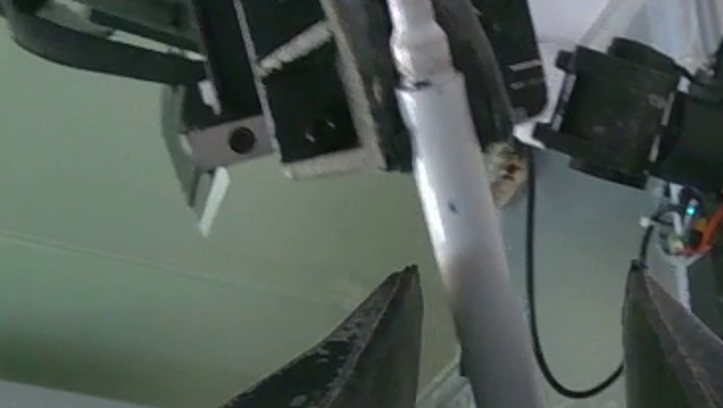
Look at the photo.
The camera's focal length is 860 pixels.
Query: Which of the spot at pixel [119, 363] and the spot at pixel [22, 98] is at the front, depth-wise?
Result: spot at pixel [22, 98]
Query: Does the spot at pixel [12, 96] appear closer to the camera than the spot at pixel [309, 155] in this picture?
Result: nope
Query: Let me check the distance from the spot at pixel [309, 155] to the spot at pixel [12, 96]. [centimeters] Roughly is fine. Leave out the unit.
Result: 132
